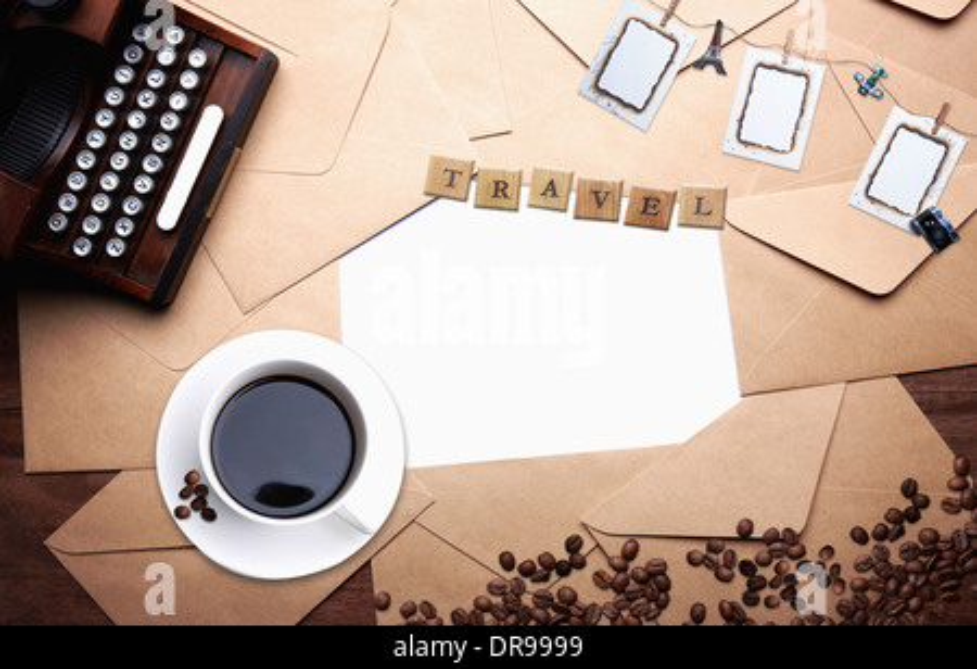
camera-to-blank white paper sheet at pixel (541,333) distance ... 31 inches
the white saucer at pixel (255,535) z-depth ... 29 inches
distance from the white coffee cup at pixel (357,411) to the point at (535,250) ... 6 inches
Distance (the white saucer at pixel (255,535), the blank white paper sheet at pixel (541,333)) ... 8 inches
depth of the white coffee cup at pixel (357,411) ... 29 inches
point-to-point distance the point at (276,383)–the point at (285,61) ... 8 inches
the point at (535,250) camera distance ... 31 inches
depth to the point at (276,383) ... 29 inches
